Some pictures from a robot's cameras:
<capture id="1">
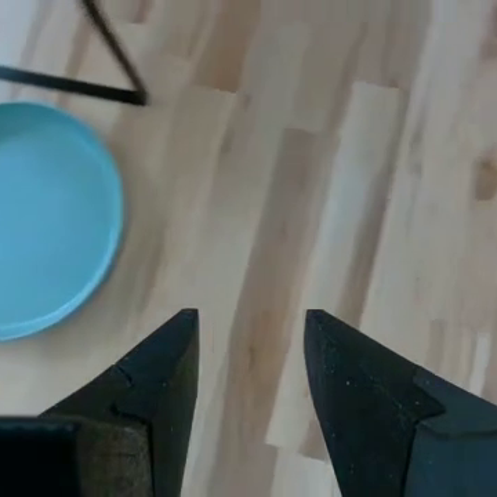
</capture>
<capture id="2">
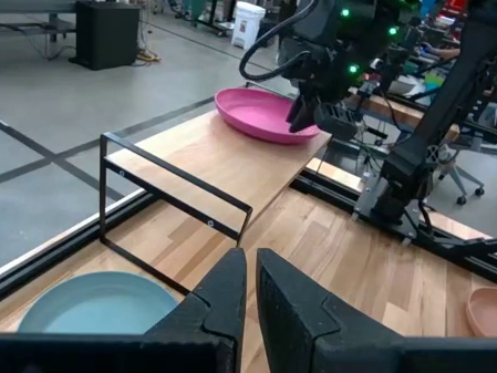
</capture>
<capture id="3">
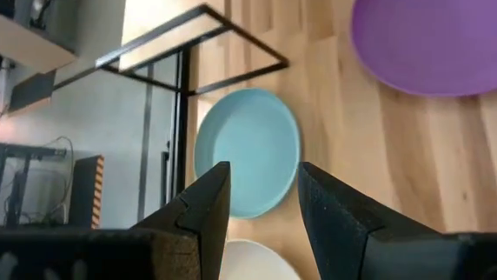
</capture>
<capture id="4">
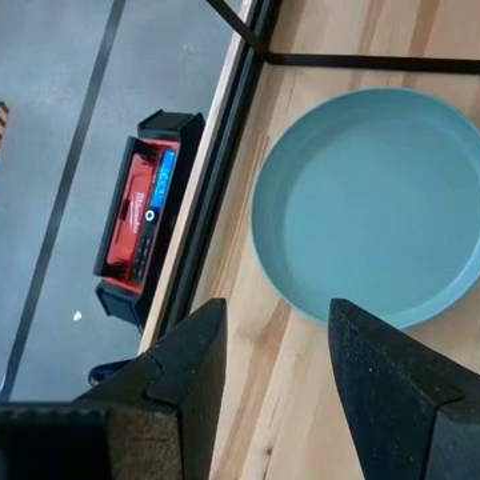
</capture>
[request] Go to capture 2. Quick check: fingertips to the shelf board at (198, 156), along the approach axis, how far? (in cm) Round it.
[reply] 39
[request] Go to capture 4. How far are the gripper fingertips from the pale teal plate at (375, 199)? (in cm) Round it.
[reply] 25
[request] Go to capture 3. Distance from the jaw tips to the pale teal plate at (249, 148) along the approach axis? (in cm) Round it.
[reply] 28
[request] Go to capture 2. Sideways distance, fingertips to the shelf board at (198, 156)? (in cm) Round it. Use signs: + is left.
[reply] 4
